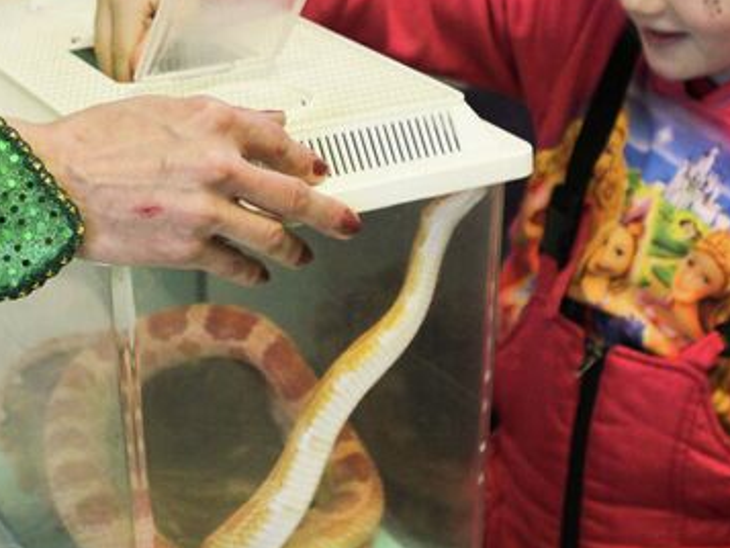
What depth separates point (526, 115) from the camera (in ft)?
4.59

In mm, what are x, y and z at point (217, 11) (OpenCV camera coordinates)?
(-84, -149, 935)

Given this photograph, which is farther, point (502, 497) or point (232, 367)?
point (502, 497)

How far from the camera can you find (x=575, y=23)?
125 centimetres

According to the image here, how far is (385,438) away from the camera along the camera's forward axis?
40.3 inches

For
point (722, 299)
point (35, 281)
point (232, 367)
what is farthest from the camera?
point (722, 299)

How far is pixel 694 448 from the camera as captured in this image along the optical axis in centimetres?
117

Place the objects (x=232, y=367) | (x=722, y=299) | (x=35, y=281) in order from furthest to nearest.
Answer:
1. (x=722, y=299)
2. (x=232, y=367)
3. (x=35, y=281)

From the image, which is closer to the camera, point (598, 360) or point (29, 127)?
point (29, 127)

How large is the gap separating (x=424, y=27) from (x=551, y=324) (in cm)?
25

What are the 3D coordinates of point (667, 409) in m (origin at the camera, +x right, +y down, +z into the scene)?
(0.21, 0.09, 1.16)

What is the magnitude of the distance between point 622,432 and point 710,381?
0.23 feet

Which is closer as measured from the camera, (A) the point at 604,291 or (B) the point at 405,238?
(B) the point at 405,238

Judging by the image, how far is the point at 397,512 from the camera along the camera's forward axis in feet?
3.43

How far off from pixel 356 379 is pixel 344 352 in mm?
17

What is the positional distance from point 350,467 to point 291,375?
2.8 inches

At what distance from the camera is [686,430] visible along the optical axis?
1.16 meters

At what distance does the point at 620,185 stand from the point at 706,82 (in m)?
0.10

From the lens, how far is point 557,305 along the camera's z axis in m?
1.21

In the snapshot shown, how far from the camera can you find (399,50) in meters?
1.26

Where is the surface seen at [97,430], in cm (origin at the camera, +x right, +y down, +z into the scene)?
(-15, 9, 95)

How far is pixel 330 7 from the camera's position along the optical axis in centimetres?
122

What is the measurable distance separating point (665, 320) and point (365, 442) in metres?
0.28
